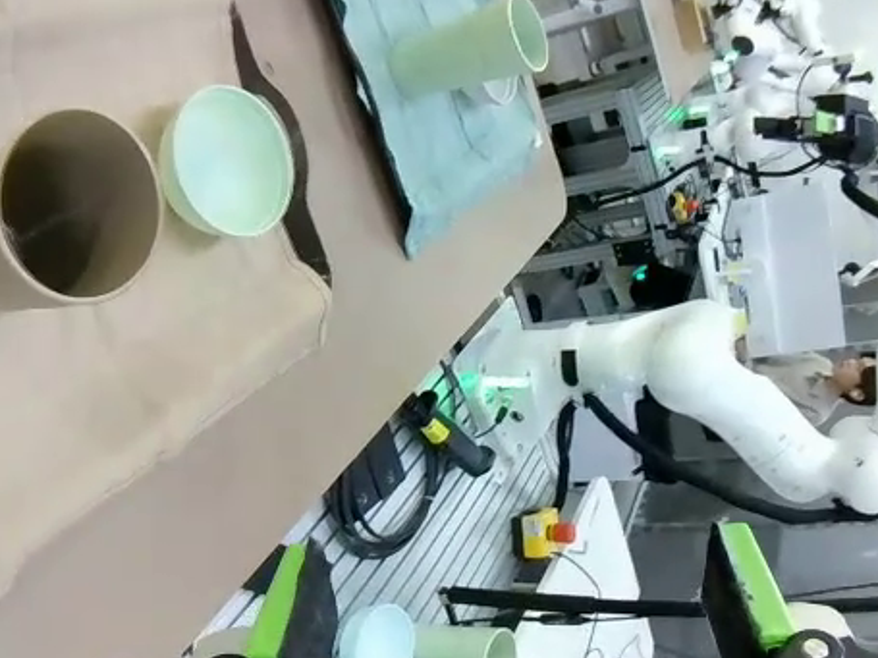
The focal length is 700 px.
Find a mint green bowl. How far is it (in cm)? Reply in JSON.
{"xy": [230, 161], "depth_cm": 49.2}
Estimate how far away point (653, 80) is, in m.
2.714
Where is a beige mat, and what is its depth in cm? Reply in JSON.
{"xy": [49, 423], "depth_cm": 37.3}
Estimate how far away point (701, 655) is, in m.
3.322
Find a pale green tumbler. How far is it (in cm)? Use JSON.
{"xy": [467, 45], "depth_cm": 67.9}
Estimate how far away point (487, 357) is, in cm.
112.2
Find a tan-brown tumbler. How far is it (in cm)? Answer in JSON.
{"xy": [49, 224], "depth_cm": 32.7}
